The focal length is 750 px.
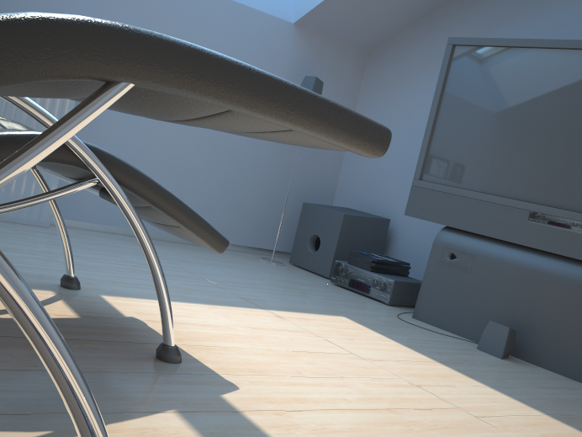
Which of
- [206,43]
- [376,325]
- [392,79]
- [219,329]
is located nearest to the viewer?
[219,329]

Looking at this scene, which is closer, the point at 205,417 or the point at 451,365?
the point at 205,417

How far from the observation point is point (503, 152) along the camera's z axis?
3.65m

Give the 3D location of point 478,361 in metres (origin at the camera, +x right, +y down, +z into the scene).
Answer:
(0.77, 0.59, 3.11)

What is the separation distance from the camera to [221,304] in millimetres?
3010

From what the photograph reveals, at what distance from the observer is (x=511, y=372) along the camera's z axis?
3.05 m

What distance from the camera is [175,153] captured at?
14.6 feet

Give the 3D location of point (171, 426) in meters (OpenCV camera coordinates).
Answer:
(-0.26, 0.45, 1.58)

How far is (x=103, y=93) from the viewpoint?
850 mm

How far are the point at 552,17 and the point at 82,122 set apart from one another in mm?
3813

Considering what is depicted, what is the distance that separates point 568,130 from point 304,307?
1.42 m

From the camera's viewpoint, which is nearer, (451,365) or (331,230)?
(451,365)

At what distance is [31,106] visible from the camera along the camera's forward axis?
1.69 m

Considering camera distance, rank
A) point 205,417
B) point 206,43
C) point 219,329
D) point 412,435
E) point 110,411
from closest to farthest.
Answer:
point 110,411, point 205,417, point 412,435, point 219,329, point 206,43

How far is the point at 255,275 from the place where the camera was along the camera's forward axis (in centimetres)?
399

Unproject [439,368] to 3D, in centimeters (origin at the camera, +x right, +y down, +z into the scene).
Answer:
(55, 56, 280)

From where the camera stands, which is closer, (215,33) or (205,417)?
(205,417)

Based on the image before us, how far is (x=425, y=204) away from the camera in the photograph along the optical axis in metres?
3.91

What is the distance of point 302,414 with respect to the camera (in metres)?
1.88

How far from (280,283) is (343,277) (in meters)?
0.50

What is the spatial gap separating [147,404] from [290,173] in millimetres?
3420

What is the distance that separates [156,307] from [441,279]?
164 cm

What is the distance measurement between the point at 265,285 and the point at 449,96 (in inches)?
53.4
